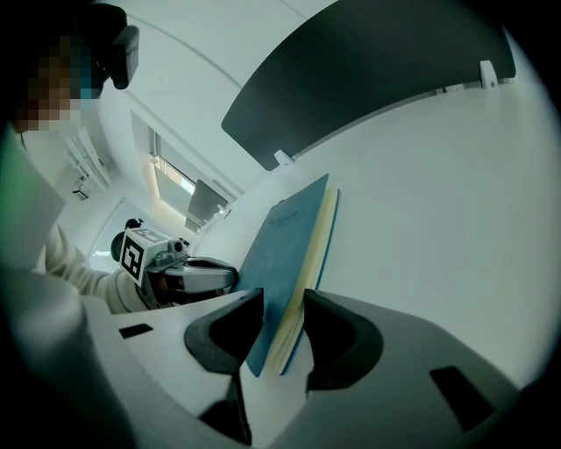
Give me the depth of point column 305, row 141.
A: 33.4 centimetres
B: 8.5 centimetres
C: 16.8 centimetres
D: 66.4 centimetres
A
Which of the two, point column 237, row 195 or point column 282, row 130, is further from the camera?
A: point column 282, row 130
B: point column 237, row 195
B
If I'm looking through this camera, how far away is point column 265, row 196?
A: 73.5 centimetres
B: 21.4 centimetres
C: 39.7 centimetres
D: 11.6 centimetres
C
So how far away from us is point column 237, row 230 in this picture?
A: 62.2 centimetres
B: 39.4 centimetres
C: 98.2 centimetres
B
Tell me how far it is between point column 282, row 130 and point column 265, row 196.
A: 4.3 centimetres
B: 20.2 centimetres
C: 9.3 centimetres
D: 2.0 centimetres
B
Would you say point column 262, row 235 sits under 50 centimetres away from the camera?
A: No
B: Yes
B
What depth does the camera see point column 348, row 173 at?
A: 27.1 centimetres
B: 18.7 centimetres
B
